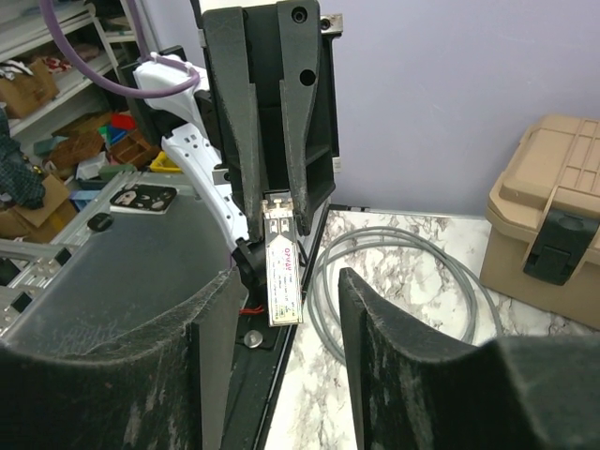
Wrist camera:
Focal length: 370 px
Verify: pixel [10, 187] has smaller depth from the camera than pixel [349, 109]. Answer: No.
How far away does pixel [199, 266] sit from the point where this was shot? I need it in inches. Reply in plain English. Answer: Looks like 27.8 inches.
How far from the camera would you say pixel [498, 248] is? I need it in inches. Reply in plain English. Answer: Looks like 20.4 inches.
How far is pixel [203, 214] from where the picture was taken? I need it in inches. Reply in plain English. Answer: Close to 32.3 inches.
the depth at pixel [78, 36]? I need it in inches. Reply in plain English. Answer: Somewhere near 96.0 inches.
For the log: distance between pixel [199, 266] and pixel [78, 36]? I need it in inches. Reply in plain English. Answer: Somewhere around 101.0 inches.
What depth does the camera see pixel [77, 86] at? I need it in inches. Reply in plain English. Answer: That's 90.1 inches.
